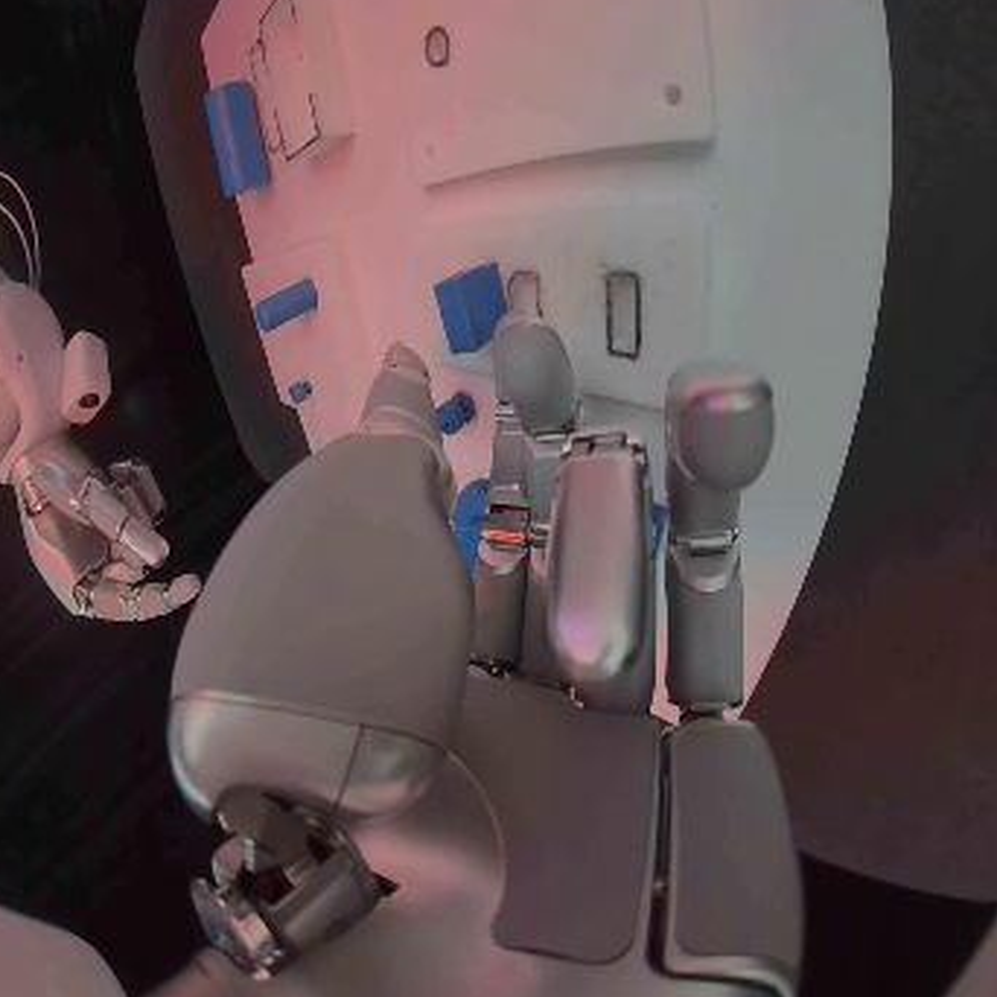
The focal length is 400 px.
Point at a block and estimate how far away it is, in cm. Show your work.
Pixel: (470, 304)
Edges: (441, 317), (506, 301)
Span in pixels = sqrt((506 - 441)**2 + (317 - 301)**2) = 67 px
Physical span ~ 2.5 cm
Depth = focal length * physical span / span in pixels = 400 * 2.5 / 67 = 14.9 cm
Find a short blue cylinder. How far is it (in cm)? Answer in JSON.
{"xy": [298, 298], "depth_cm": 21.7}
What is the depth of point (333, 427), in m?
0.293
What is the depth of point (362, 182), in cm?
17.7
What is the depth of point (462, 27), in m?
0.106
